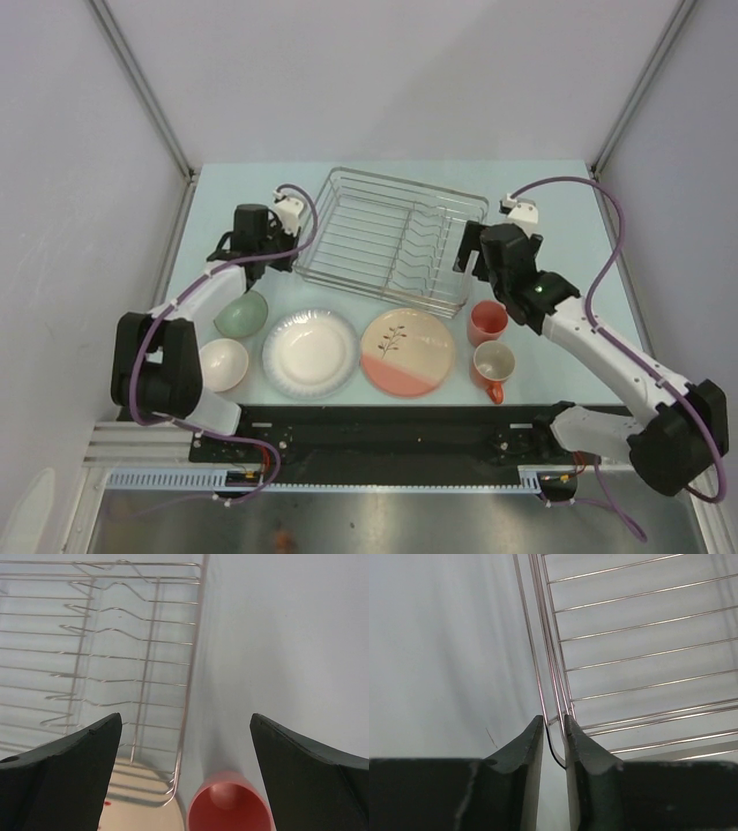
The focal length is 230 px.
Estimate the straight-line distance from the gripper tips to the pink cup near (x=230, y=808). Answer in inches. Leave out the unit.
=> 8.2
